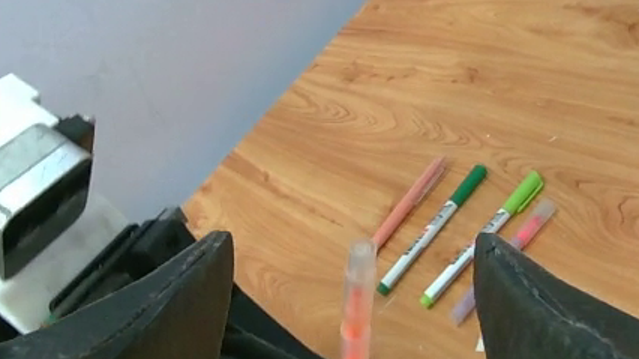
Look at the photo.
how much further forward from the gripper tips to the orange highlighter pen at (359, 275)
Roughly 0.006 metres.
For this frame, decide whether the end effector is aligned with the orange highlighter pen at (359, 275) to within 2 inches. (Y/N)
Y
